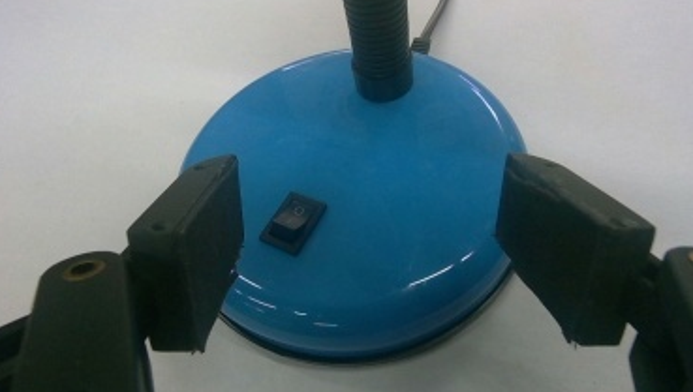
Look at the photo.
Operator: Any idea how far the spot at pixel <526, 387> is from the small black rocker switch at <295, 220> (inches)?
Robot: about 3.4 in
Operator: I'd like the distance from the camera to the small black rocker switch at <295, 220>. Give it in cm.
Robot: about 13.7 cm
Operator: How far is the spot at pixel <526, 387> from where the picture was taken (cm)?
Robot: about 12.4 cm
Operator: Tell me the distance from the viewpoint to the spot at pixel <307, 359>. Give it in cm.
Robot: about 13.5 cm
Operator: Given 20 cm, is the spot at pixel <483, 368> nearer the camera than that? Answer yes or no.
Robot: yes
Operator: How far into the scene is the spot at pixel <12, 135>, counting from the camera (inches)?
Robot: about 8.9 in
